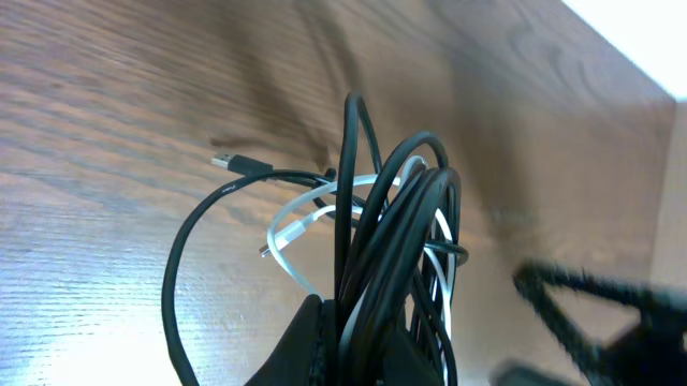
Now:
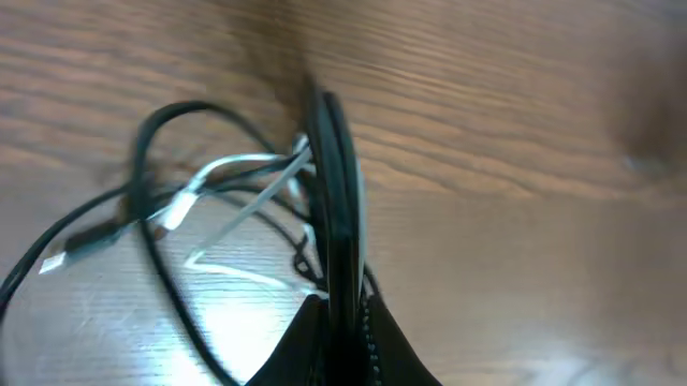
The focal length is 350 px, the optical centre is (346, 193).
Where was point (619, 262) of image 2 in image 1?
[488, 301]
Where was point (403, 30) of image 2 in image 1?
[307, 83]
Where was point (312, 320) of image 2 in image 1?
on the gripper
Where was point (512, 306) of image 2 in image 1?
hidden
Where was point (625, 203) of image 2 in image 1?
[493, 250]
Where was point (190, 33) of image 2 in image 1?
[79, 58]
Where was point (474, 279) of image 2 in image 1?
hidden
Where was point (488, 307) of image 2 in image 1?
hidden
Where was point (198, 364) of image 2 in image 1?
out of view
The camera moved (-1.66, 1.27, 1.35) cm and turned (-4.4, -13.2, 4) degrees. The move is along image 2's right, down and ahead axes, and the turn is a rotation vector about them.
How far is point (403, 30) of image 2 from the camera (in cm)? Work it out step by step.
Same point in image 1: (307, 83)
Lens distortion: small
Corrected for the turn = (307, 83) rotated by (4.4, 13.2, -4) degrees = (379, 53)
Parallax in x = 379 − 403 = -24 px
Pixels from centre = 379 − 346 = 33 px
Depth = (focal length × move right − pixels from centre × move ahead) ÷ parallax = (350 × (-1.66) − 33 × 1.35) ÷ (-24) = (-581 − 44.55) ÷ (-24) = -625.55 ÷ (-24) = 26.1 cm
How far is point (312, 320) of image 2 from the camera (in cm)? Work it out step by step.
Same point in image 1: it moves with the camera, so can't triangulate
Depth ≈ 7.7 cm
